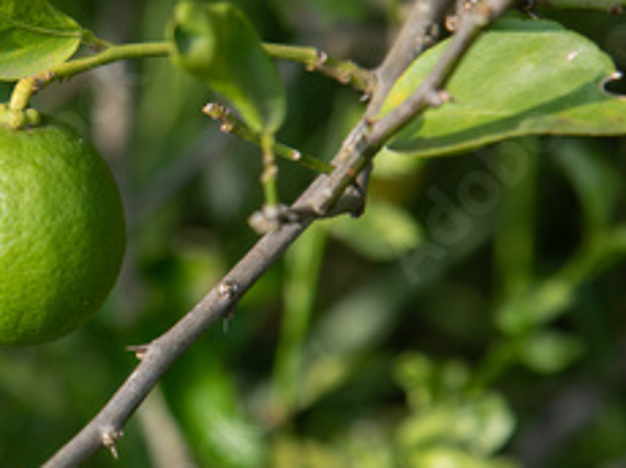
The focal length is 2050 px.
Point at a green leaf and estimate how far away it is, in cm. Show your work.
Position in the image: (515, 91)
Edges: (385, 110), (619, 74)
Span in pixels = √((619 − 385)² + (110 − 74)²) = 237 px
Actual span ≈ 4.4 cm
Distance = focal length × actual span / span in pixels = 2050 × 4.4 / 237 = 38.1 cm
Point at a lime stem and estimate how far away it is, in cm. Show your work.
Position in the image: (83, 66)
Edges: (6, 104), (164, 42)
Span in pixels = √((164 − 6)² + (104 − 42)²) = 170 px
Actual span ≈ 3.4 cm
Distance = focal length × actual span / span in pixels = 2050 × 3.4 / 170 = 41.0 cm
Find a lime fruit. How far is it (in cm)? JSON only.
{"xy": [14, 229], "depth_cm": 40.6}
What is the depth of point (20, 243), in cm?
40.5
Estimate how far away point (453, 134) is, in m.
0.378
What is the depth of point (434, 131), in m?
0.381
